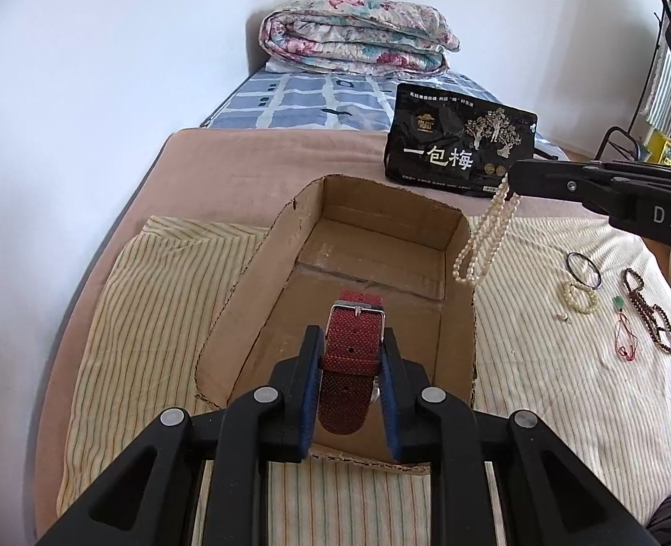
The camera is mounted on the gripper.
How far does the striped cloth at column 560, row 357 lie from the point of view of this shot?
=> Around 25.7 cm.
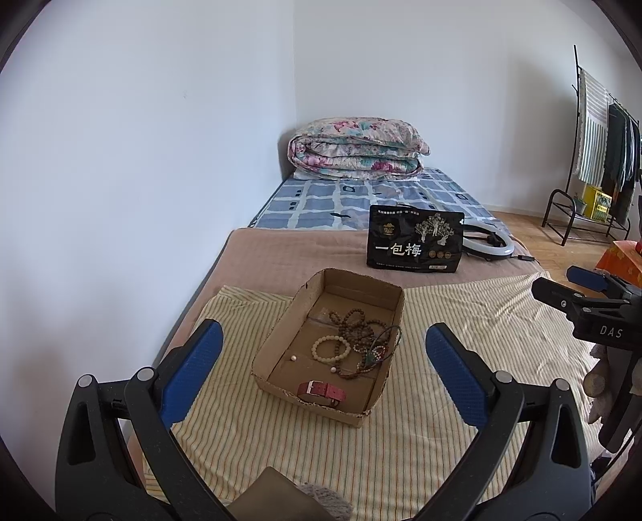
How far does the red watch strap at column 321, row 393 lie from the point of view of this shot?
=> Around 27.2 cm.
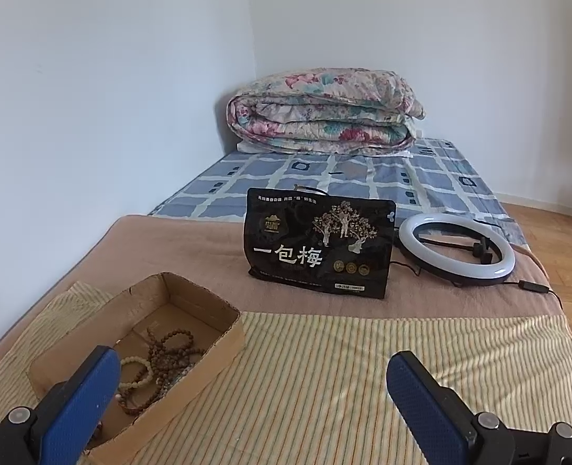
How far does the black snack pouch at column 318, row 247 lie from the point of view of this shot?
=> Around 49.7 cm.
